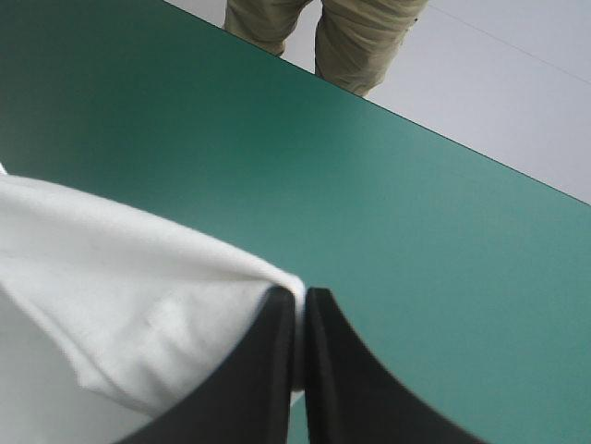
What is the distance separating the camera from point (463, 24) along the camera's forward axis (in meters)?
2.16

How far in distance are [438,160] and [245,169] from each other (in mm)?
262

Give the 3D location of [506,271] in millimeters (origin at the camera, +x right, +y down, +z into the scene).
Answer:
(250, 84, 543)

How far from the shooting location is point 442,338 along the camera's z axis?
1.568 feet

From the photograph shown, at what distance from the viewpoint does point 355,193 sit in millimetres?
543

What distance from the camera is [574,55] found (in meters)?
2.27

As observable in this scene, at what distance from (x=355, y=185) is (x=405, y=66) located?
150.1 centimetres

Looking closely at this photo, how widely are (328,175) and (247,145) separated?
10.3cm

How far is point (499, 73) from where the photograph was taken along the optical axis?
2.04m

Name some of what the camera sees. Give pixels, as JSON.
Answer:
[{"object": "T-shirt", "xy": [130, 278]}]

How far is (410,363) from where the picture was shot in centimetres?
45.5

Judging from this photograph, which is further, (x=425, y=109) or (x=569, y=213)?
(x=425, y=109)

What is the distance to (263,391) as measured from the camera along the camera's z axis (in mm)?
73

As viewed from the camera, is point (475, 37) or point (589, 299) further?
point (475, 37)

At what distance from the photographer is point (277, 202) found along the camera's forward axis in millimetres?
508

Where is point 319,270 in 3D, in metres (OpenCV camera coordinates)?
(0.026, 0.074, 0.480)

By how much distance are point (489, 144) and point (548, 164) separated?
260 millimetres

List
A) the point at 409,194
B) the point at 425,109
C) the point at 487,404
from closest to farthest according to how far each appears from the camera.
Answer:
the point at 487,404
the point at 409,194
the point at 425,109
